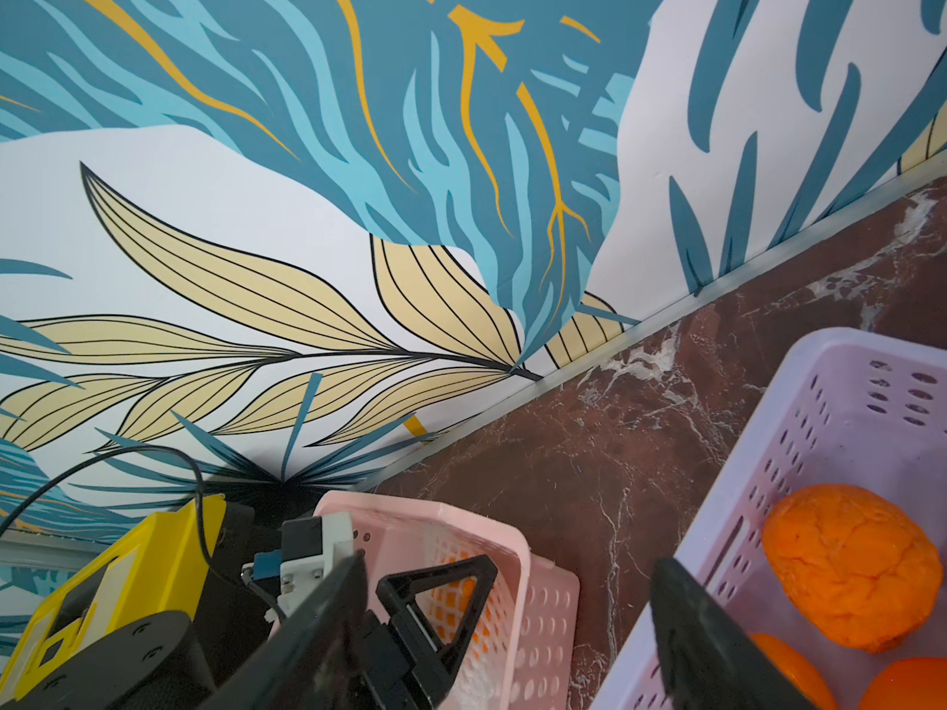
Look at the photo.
> In a selfie-style mirrored version of this photo, is the pink basket near (925, 425) on the left side?
Yes.
> To slide the pink basket near (925, 425) to the nearest side edge of the photo, which way should it move, right or left?
Right.
